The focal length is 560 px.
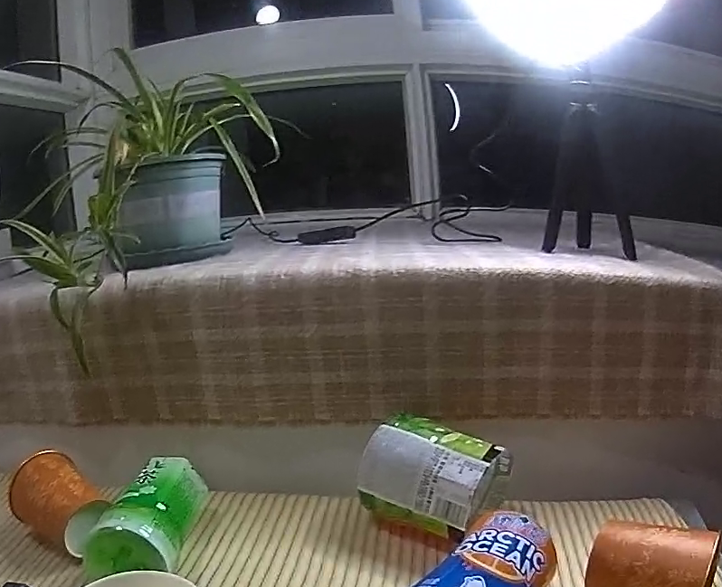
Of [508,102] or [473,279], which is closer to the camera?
[473,279]

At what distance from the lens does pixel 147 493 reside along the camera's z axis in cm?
35.5

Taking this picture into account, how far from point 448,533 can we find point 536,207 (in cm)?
97.8

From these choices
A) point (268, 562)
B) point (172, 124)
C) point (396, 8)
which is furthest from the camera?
point (396, 8)

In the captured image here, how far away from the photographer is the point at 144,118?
0.570 metres

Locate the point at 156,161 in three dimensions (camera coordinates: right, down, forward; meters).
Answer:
(-0.205, -0.146, 0.548)

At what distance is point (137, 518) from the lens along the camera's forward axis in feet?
1.044

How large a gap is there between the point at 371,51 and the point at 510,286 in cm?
86.1

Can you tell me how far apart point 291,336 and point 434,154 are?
2.704 ft

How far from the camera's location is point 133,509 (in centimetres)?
32.7

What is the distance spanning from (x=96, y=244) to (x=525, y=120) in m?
0.999

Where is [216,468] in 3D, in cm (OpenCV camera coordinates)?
(-13.2, 16.0, 48.2)

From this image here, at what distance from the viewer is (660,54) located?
1.108 meters

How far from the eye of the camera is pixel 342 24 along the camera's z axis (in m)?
1.114

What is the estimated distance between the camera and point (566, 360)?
1.467 feet

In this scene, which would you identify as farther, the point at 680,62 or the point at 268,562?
the point at 680,62

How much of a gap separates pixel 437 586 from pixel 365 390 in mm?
220

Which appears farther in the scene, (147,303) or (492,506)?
(147,303)

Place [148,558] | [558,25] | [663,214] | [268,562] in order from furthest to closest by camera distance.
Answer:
[663,214] → [558,25] → [268,562] → [148,558]

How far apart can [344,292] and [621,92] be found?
106.5 cm

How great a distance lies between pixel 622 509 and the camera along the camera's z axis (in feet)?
1.384

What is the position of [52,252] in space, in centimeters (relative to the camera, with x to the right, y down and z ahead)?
(-24.6, -4.4, 40.5)

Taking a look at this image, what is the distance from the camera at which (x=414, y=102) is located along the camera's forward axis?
45.29 inches
